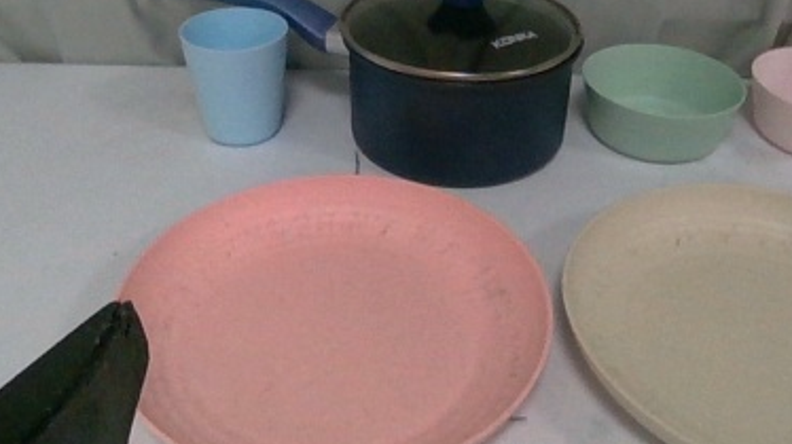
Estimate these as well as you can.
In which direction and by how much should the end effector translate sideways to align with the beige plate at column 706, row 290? The arm's lateral step to align the jaws with the beige plate at column 706, row 290 is 17.2 centimeters right.
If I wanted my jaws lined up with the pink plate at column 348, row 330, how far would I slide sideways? In the left-right direction, the pink plate at column 348, row 330 is displaced from the claw by 3.3 centimeters left.
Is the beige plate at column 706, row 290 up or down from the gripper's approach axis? For pointing at the beige plate at column 706, row 290, the required vertical shift in the gripper's own frame is down.
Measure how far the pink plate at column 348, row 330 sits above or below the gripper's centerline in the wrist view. In the eye-in-hand camera, the up/down gap between the gripper's aim and the pink plate at column 348, row 330 is 25.2 centimeters down.
